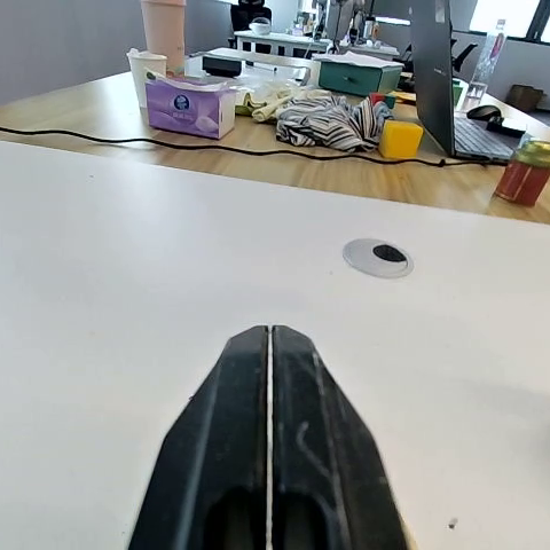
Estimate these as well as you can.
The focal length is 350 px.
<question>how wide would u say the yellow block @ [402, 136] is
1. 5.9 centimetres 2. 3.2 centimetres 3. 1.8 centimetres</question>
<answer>1</answer>
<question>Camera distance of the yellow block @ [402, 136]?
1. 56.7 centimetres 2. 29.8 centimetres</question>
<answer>1</answer>
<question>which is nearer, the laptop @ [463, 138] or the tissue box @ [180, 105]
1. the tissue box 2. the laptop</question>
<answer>1</answer>
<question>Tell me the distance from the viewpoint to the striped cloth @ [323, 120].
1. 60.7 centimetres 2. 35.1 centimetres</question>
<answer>1</answer>
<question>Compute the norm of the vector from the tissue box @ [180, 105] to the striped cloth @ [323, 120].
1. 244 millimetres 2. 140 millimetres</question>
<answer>1</answer>
